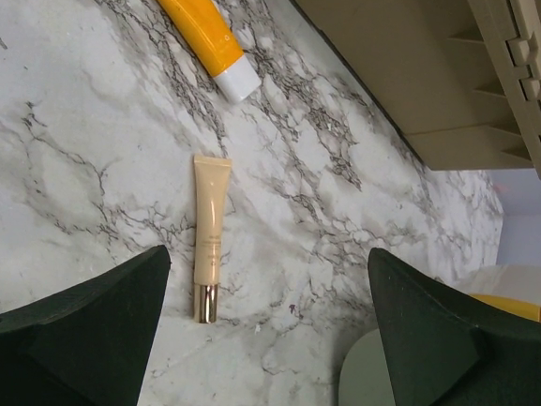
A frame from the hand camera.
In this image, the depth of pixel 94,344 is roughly 9.3 centimetres.
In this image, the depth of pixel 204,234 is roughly 27.5 centimetres.
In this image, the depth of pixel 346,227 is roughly 42.3 centimetres.
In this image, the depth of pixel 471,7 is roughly 27.4 centimetres.
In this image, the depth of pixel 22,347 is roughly 6.8 centimetres.
